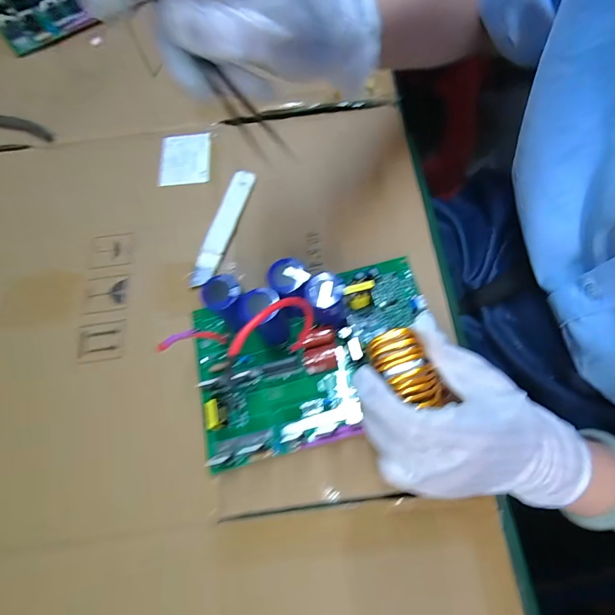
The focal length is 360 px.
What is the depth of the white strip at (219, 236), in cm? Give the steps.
Endpoints: (247, 171), (196, 287)
True span ~ 12.3 cm
Apparent span = sqrt((247 - 196)**2 + (287 - 171)**2) = 127 px
Distance from the camera = focal length * true span / apparent span = 360 * 12.3 / 127 = 34.9 cm
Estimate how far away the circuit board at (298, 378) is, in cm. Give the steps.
Endpoints: (157, 350), (415, 281)
True span ~ 20.0 cm
Apparent span = sqrt((415 - 157)**2 + (350 - 281)**2) = 267 px
Distance from the camera = focal length * true span / apparent span = 360 * 20.0 / 267 = 27.0 cm
